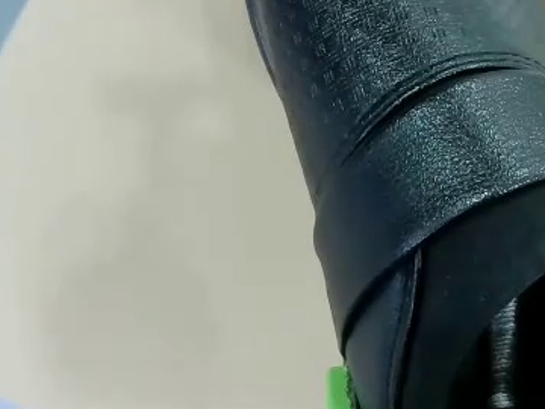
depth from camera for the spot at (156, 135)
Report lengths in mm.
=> 324 millimeters
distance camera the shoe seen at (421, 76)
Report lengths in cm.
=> 9.9 centimeters
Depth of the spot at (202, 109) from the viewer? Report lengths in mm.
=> 323 millimeters
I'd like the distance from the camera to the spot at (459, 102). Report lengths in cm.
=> 9.3 centimeters
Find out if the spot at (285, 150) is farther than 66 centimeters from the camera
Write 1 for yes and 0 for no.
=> 0
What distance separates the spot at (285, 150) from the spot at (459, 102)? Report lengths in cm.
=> 23.8 centimeters
